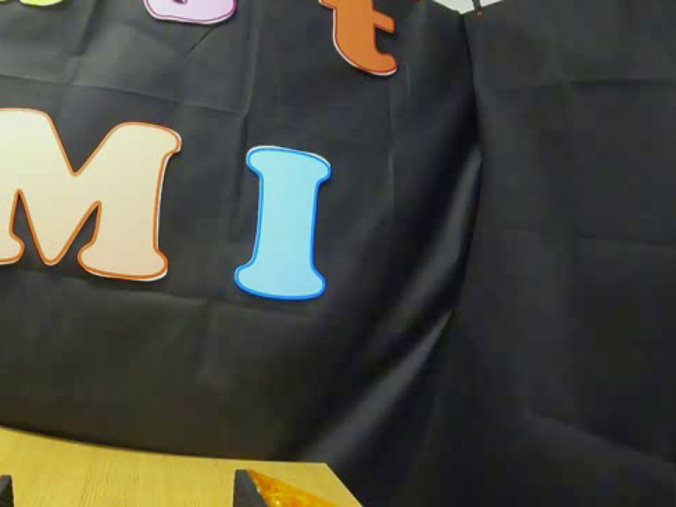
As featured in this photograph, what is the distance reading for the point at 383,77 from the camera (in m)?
1.029

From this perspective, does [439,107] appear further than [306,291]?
Yes

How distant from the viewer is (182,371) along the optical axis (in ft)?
2.328

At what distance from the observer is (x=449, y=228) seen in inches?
40.27

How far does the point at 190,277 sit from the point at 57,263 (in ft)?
0.752

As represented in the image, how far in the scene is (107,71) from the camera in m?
0.710

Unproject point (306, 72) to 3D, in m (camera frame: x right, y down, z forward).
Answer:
(-0.033, -0.444, 0.918)

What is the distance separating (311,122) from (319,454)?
763 millimetres

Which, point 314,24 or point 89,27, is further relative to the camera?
point 314,24

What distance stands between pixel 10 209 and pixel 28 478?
508mm

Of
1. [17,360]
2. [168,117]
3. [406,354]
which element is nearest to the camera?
[17,360]

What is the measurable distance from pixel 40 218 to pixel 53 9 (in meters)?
0.534

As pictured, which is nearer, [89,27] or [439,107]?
[89,27]

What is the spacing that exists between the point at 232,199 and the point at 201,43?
15.63 inches

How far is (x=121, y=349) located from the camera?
66.0 cm

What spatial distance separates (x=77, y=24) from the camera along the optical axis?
68.3 cm

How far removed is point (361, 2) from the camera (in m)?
1.078

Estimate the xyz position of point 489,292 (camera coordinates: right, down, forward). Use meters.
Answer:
(0.349, 0.085, 0.956)

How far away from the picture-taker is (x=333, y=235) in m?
0.865

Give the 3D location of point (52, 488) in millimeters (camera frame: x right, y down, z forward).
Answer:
(-373, 394, 457)

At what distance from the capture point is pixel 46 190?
0.611 m

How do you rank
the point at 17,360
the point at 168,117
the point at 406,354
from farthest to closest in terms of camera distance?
the point at 406,354
the point at 168,117
the point at 17,360

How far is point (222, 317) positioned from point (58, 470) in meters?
0.406
